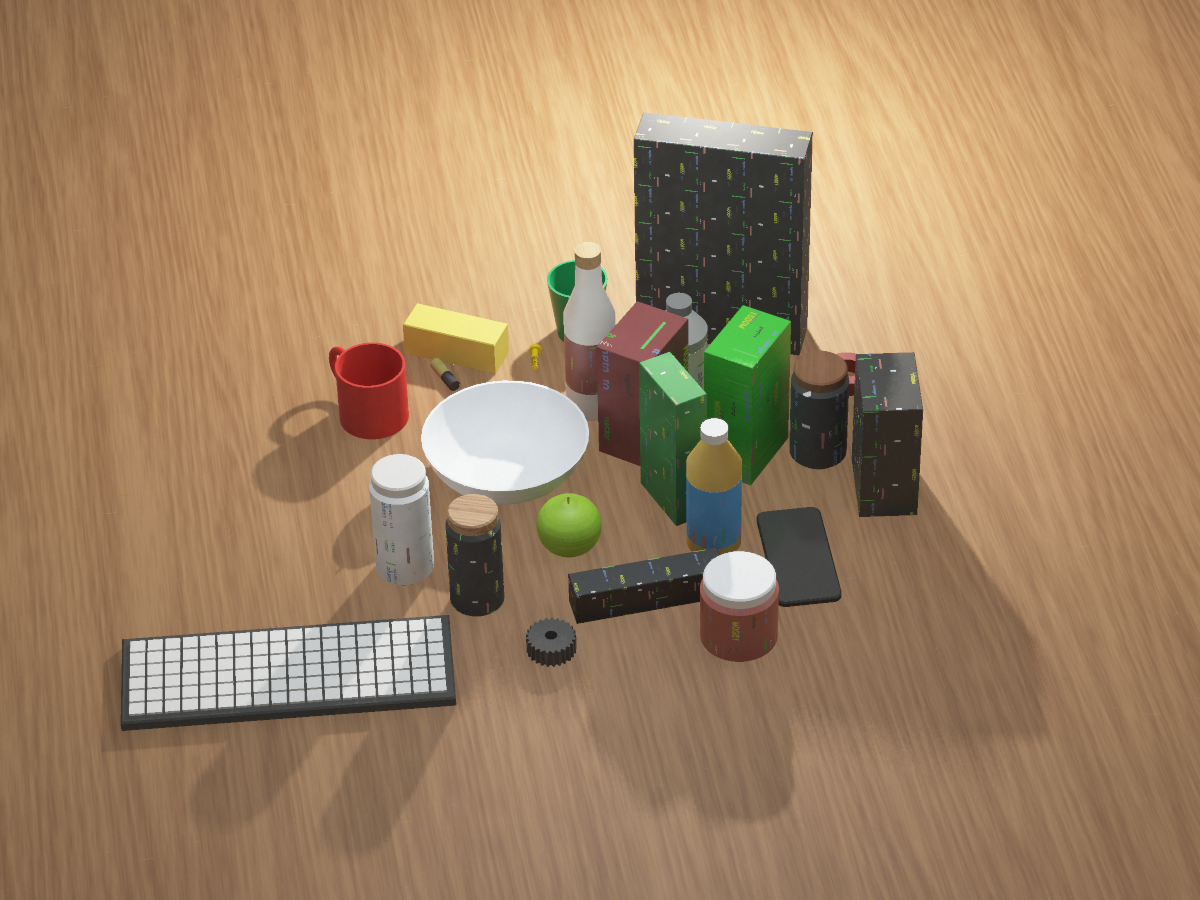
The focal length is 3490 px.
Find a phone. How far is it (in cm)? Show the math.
Location: (799, 556)
Edges: (771, 564), (829, 549)
Size in the image = √((829 − 771)² + (564 − 549)²) = 60 px
Real size ≈ 6.9 cm
Distance from the camera = focal length × real size ÷ size in the image = 3490 × 6.9 ÷ 60 = 401.4 cm
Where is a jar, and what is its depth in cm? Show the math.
Location: (739, 607)
Edges: (739, 551), (739, 661)
Size in the image = 661 − 551 = 110 px
Real size ≈ 11.9 cm
Distance from the camera = focal length × real size ÷ size in the image = 3490 × 11.9 ÷ 110 = 377.6 cm
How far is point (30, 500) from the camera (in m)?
4.001
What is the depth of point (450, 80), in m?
4.607
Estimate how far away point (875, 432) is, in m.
3.869
